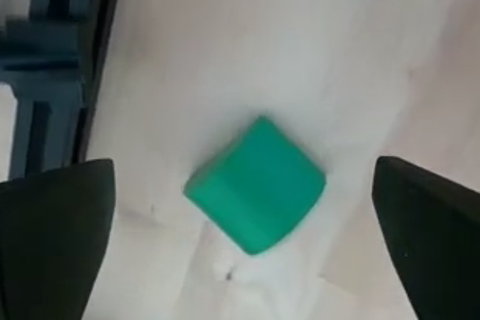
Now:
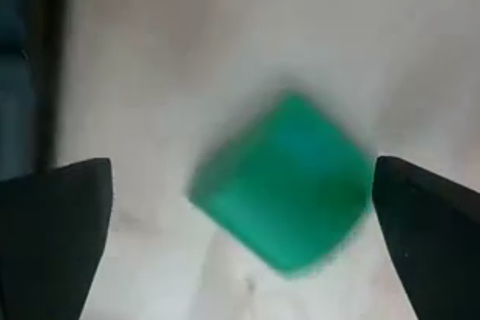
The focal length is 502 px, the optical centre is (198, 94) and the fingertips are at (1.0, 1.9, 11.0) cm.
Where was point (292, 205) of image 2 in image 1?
[259, 196]
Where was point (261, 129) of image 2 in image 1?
[239, 141]
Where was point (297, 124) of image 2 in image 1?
[265, 139]
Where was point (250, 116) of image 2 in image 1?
[232, 133]
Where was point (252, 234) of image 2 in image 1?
[231, 224]
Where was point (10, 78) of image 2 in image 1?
[66, 91]
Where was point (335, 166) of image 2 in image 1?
[291, 170]
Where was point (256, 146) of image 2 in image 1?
[235, 152]
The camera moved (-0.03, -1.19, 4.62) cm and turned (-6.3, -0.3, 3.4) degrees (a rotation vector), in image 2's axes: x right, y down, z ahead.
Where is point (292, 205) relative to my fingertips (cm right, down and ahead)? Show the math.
Same point in image 1: (259, 196)
Lens distortion: small
With the camera's turn undone = (259, 196) rotated by (6.3, 0.3, -3.4) degrees = (265, 136)
Disparity in y = 136 - 205 = -69 px
Pixels from centre = 136 - 94 = 42 px
Depth = (focal length * move down - pixels from centre * move ahead) / disparity = (502 * (-1.19) - 42 * 4.62) / (-69) = (-597.38 - 194.04) / (-69) = -791.42 / (-69) = 11.5 cm
Right of the camera = (x - centre x) * depth / focal length = (292 - 198) * 11.5 / 502 = 2.2 cm
Down from the camera = (y - centre y) * depth / focal length = (205 - 94) * 11.5 / 502 = 2.5 cm
From the fingertips = (right, down, depth) - fingertips = (2.2, 2.5, 11.5) - (1.0, 1.9, 11.0) = (1.2, 0.6, 0.5) cm
Between the fingers? yes
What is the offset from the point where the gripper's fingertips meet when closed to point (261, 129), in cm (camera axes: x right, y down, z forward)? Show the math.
Same point in image 1: (239, 141)
Lens distortion: small
With the camera's turn undone = (239, 141) rotated by (6.3, 0.3, -3.4) degrees = (243, 83)
Disparity in y = 83 - 129 = -46 px
Pixels from centre = 83 - 94 = -11 px
Depth = (focal length * move down - pixels from centre * move ahead) / disparity = (502 * (-1.19) - (-11) * 4.62) / (-46) = (-597.38 - (-50.82)) / (-46) = -546.56 / (-46) = 11.9 cm
Right of the camera = (x - centre x) * depth / focal length = (261 - 198) * 11.9 / 502 = 1.5 cm
Down from the camera = (y - centre y) * depth / focal length = (129 - 94) * 11.9 / 502 = 0.8 cm
From the fingertips = (right, down, depth) - fingertips = (1.5, 0.8, 11.9) - (1.0, 1.9, 11.0) = (0.5, -1.1, 0.9) cm
Between the fingers? maybe
